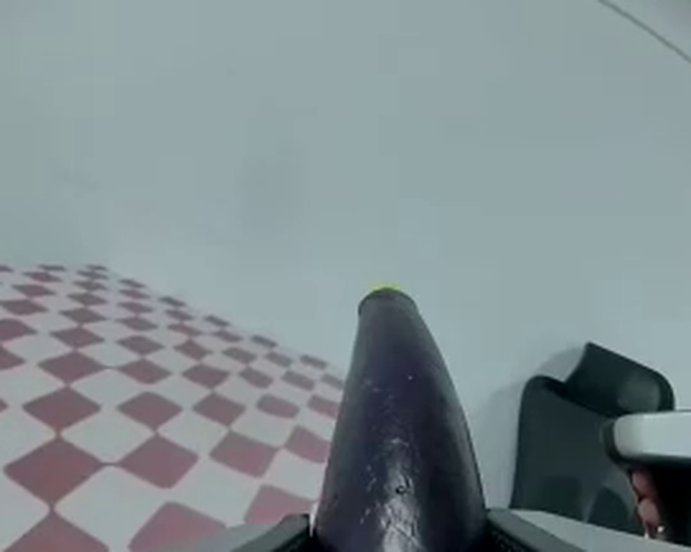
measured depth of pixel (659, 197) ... 934 millimetres
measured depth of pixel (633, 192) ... 942 millimetres
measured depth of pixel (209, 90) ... 1044 millimetres
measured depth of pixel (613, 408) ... 853 millimetres
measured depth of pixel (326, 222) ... 1019 millimetres
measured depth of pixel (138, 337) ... 698 millimetres
